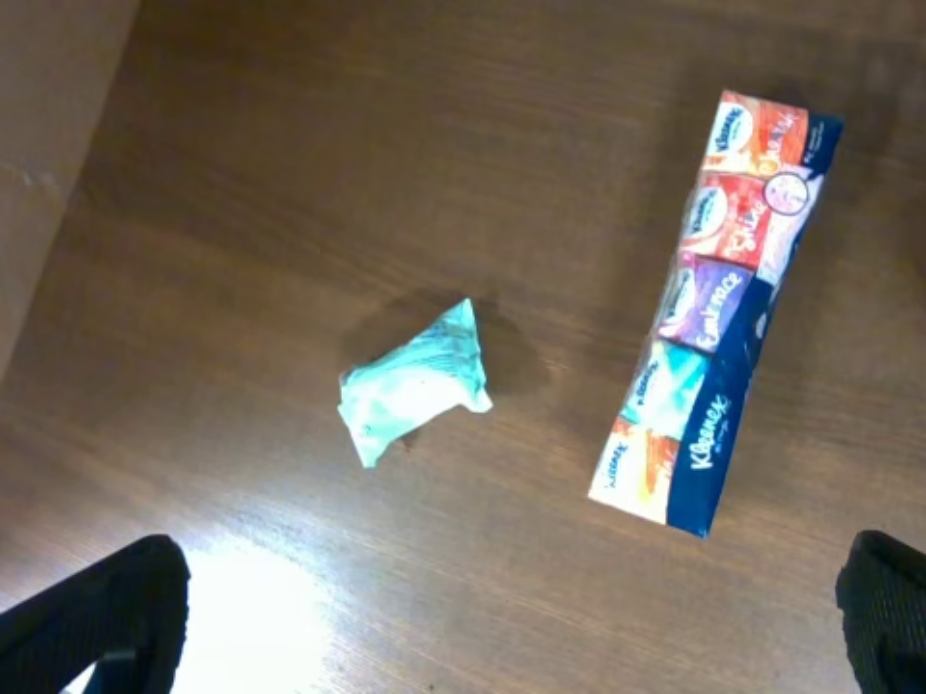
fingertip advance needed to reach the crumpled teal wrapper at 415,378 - 300 mm
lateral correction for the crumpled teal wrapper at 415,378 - left
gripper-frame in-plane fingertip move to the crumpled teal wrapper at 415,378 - 82 mm to the left; 133 mm down
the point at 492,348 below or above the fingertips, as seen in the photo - above
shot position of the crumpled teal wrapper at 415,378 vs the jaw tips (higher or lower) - higher
